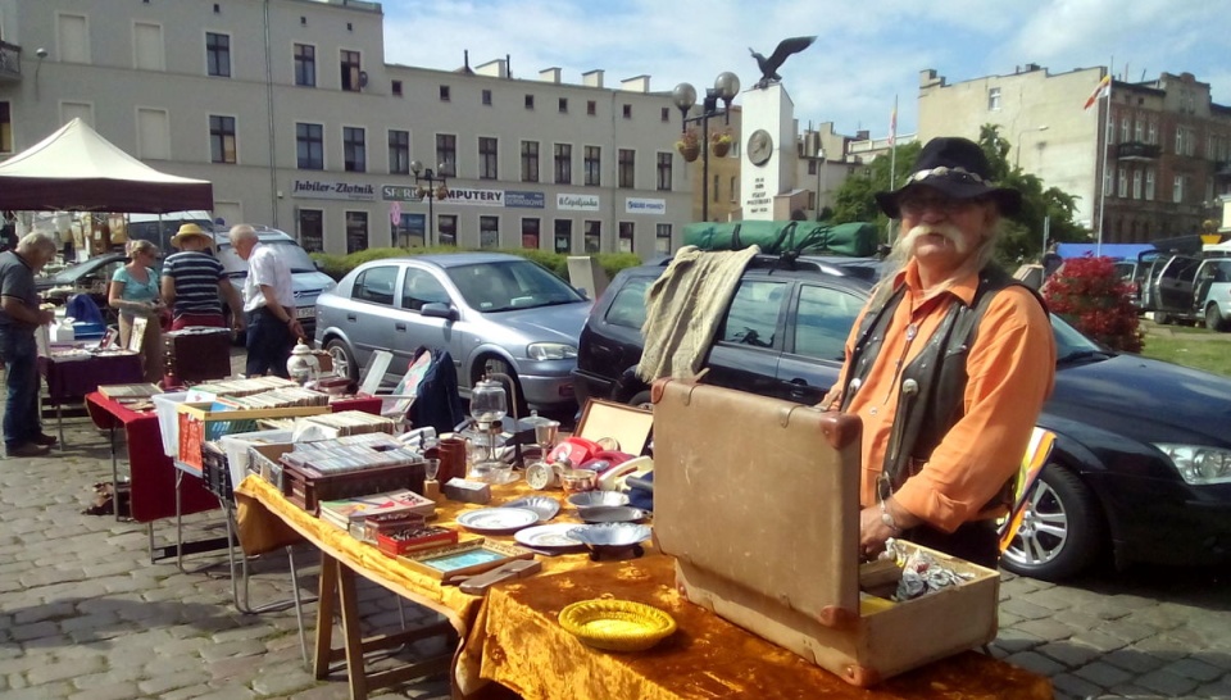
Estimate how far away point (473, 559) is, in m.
2.510
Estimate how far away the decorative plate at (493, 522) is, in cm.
290.8
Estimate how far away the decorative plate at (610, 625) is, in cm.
188.4
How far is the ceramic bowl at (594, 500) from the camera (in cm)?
309.2
